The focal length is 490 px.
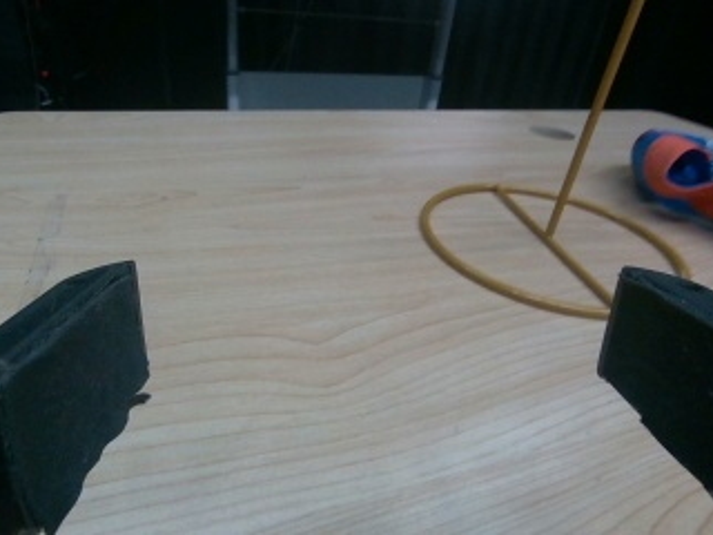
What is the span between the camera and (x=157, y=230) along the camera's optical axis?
275 mm

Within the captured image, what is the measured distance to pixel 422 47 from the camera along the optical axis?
1.941 m

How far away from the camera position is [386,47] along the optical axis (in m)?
1.897

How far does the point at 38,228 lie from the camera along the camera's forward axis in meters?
0.262

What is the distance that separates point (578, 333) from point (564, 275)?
5.3cm

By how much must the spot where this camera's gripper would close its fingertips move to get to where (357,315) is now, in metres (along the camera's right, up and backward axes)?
(-0.002, -0.015, -0.116)

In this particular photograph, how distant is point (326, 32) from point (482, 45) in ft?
2.644

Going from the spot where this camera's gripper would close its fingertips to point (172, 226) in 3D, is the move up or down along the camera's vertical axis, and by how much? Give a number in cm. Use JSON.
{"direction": "up", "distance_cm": 3.2}

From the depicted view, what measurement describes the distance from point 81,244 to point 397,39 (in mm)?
1887

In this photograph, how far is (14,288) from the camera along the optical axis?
21.6 cm

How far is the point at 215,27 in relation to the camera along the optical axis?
1.511 meters

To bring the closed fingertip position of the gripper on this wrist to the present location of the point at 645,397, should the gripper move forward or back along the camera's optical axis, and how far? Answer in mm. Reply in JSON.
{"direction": "back", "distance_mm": 28}

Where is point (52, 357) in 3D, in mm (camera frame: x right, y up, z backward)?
(-40, -12, -62)

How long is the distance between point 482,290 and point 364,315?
70 millimetres

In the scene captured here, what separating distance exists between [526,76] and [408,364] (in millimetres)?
2505

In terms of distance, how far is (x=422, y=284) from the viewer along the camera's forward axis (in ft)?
0.847

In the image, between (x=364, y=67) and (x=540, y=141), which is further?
(x=364, y=67)

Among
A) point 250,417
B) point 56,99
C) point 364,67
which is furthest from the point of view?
point 364,67

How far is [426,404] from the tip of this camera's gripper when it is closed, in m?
0.090

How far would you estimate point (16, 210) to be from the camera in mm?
276

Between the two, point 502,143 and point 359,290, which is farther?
point 502,143

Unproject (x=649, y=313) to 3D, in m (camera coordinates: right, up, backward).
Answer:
(0.050, -0.008, -0.085)

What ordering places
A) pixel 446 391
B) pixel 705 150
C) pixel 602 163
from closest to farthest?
pixel 446 391 < pixel 705 150 < pixel 602 163

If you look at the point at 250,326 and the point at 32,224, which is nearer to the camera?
the point at 250,326

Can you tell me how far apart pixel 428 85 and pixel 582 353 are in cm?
179.9

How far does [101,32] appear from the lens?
1528 mm

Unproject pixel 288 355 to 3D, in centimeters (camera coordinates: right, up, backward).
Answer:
(-2.9, -3.7, -20.1)
